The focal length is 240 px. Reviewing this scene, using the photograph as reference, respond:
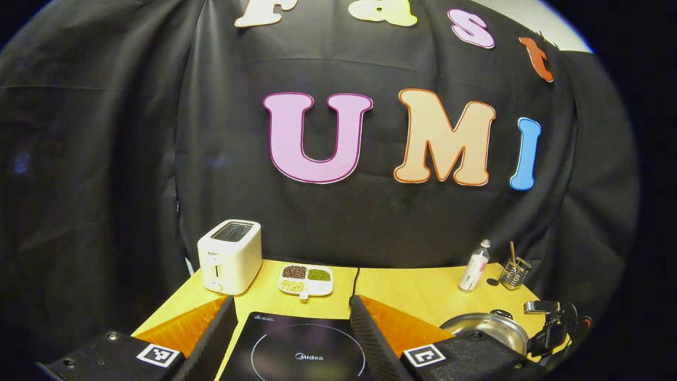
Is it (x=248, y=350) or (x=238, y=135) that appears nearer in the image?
(x=248, y=350)

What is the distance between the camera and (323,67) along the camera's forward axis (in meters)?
0.592

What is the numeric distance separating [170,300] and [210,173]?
466 mm

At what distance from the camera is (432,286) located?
60.8cm

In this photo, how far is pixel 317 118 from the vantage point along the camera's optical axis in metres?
0.627

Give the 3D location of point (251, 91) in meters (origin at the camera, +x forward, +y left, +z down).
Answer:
(0.612, 0.250, -0.347)

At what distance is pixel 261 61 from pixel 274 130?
10.48 inches

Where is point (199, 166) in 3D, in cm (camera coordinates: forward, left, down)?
(66.4, 45.4, -9.3)

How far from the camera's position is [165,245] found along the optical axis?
66.7 cm

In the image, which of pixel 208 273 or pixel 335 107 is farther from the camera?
pixel 335 107

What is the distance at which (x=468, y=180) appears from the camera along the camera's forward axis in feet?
2.110

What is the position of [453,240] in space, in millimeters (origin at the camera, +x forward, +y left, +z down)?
(700, -394, 182)

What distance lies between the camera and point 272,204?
68.6cm

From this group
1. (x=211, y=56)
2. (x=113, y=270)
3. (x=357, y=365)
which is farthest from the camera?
(x=211, y=56)

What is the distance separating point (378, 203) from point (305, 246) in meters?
0.276

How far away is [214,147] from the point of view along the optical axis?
650 mm

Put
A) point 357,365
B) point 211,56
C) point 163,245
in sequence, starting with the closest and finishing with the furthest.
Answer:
point 357,365 < point 211,56 < point 163,245

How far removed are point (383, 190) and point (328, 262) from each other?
311mm

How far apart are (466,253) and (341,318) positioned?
1.717 ft

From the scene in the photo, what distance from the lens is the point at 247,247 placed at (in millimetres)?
530

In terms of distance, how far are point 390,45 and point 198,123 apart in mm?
676

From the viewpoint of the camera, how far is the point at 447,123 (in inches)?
23.67

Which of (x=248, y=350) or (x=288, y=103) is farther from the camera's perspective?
(x=288, y=103)
